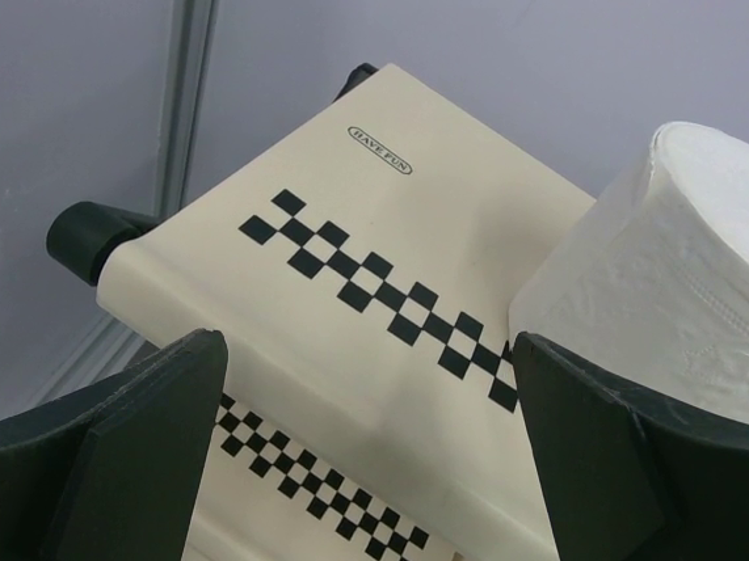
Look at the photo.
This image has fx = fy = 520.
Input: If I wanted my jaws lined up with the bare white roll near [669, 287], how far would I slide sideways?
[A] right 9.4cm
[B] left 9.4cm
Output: [A]
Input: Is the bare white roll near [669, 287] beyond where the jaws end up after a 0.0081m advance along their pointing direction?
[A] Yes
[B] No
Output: [A]
